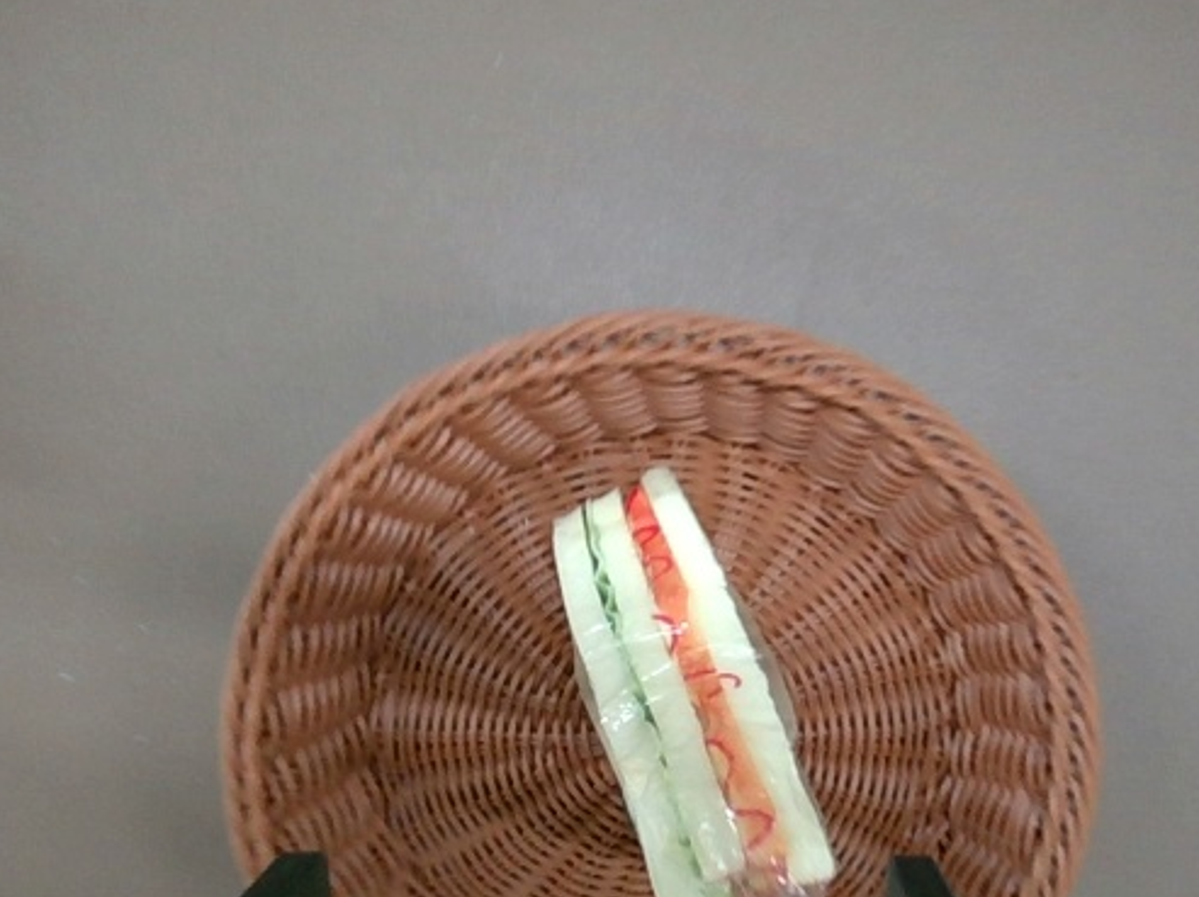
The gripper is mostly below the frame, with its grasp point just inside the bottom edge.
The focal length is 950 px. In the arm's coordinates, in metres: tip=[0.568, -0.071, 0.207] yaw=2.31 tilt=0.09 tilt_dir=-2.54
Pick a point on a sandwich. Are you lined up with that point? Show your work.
Sandwich: at (687, 701)
Where the gripper would land: (636, 724)
Gap right in the image ≈ 0.015 m
Gap up in the image ≈ 0.007 m
Image right, in the arm's axes = (cos(yaw), sin(yaw)) = (cos(2.31), sin(2.31)) = (-0.674, 0.739)
Image up, in the arm's axes = (-sin(yaw), cos(yaw)) = (-0.739, -0.674)
Move = gap right * image right + gap up * image up = 0.015 * (-0.674, 0.739) + 0.007 * (-0.739, -0.674) = (-0.015, 0.006) m
New position = tip + move = (0.568, -0.071) + (-0.015, 0.006) = (0.553, -0.065) m
Length of the move = sqrt((-0.015)^2 + 0.006^2) = 0.016 m
Lined up (within 0.02 m)? 0.016 < 0.02, so yes
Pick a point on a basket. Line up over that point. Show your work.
Basket: at (385, 701)
Where the gripper would land: (636, 724)
Gap right in the image ≈ -0.099 m
Gap up in the image ≈ -0.012 m (measured in the arm's xy plane; from this camera angle, the point appears above the landing spot)
Image right, in the arm's axes = (cos(yaw), sin(yaw)) = (cos(2.31), sin(2.31)) = (-0.674, 0.739)
Image up, in the arm's axes = (-sin(yaw), cos(yaw)) = (-0.739, -0.674)
Move = gap right * image right + gap up * image up = -0.099 * (-0.674, 0.739) + (-0.012) * (-0.739, -0.674) = (0.076, -0.065) m
New position = tip + move = (0.568, -0.071) + (0.076, -0.065) = (0.644, -0.136) m
Length of the move = sqrt(0.076^2 + (-0.065)^2) = 0.100 m
Lined up to begin with (within 0.02 m)? 0.100 >= 0.02, so no
